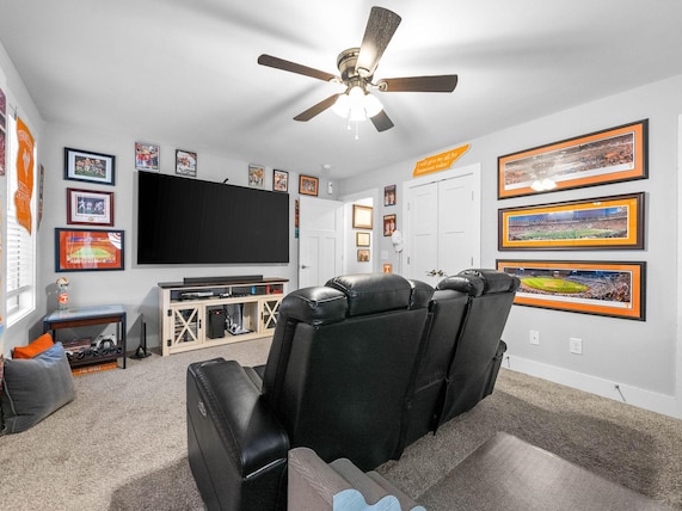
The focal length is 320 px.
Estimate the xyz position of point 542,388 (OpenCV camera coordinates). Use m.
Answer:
(1.72, 1.13, 2.66)

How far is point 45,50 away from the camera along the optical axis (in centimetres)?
215

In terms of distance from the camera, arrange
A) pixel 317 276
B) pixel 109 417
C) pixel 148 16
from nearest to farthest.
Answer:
1. pixel 148 16
2. pixel 109 417
3. pixel 317 276

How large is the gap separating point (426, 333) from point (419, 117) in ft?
7.51

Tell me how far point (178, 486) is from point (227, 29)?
2.47 metres

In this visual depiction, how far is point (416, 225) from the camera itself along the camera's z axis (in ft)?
13.7

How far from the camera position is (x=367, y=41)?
5.35 ft

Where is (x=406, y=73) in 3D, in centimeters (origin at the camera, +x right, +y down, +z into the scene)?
(49, -134, 233)

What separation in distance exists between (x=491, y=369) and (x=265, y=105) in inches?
111

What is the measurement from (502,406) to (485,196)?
2.10 meters

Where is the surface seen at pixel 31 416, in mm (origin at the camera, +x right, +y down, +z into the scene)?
(-1909, 994, 2044)

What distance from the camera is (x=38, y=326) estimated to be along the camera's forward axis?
3.11m

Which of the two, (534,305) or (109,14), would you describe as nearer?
(109,14)

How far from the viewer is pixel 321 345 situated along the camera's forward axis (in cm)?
100

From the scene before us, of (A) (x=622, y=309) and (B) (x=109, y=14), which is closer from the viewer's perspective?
(B) (x=109, y=14)

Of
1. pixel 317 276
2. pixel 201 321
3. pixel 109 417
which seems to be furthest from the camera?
pixel 317 276

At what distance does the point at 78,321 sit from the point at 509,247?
409 cm

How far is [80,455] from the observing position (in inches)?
69.9

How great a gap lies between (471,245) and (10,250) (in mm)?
4127

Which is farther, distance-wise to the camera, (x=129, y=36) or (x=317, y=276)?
(x=317, y=276)

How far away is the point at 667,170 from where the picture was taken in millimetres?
2285

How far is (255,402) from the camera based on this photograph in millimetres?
1118

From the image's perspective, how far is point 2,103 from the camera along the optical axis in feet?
6.75
